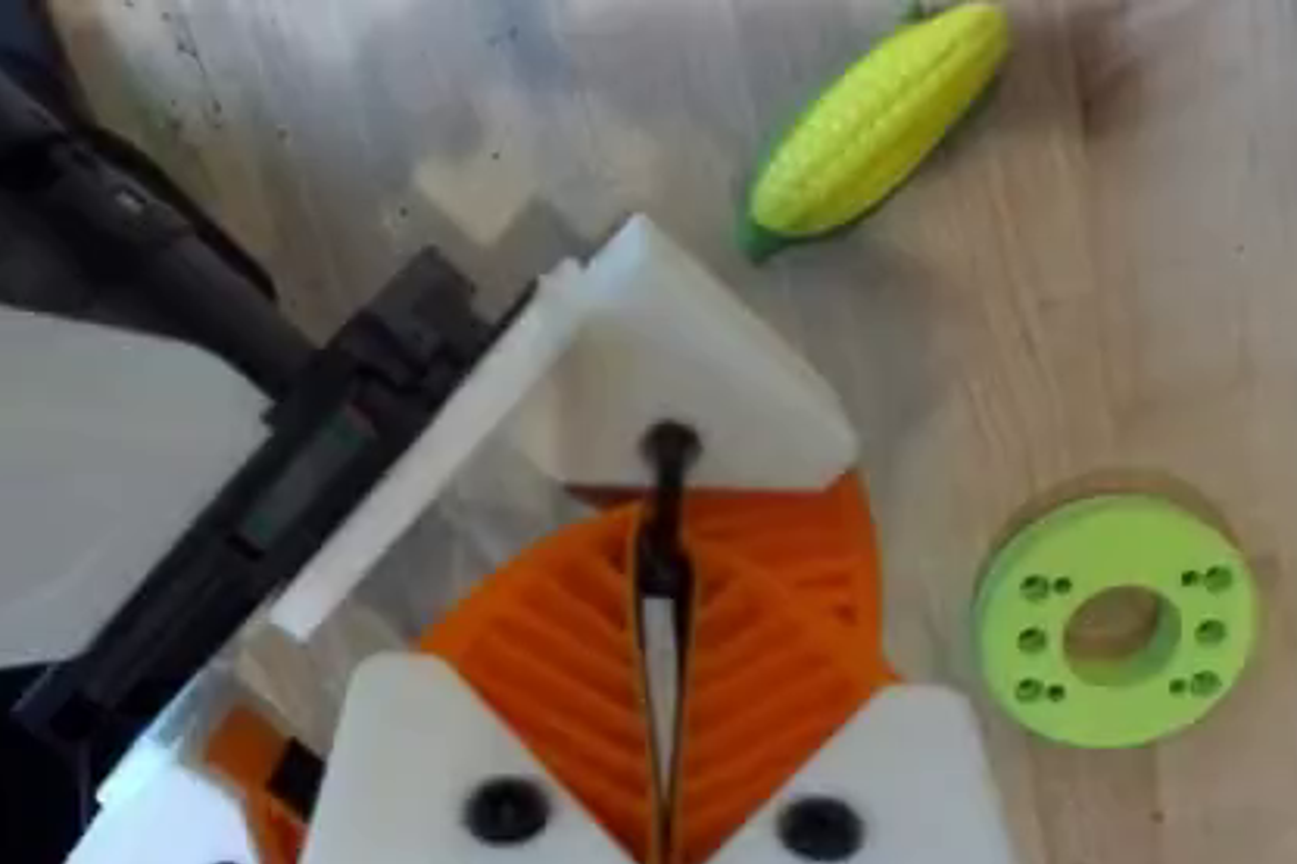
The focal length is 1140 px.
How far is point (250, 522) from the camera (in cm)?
19.0
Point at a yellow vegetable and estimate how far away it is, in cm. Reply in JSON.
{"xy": [871, 123], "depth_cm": 31.2}
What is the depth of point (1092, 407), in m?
0.368
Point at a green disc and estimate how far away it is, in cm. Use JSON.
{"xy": [1117, 619], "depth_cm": 39.1}
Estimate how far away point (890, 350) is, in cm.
36.6
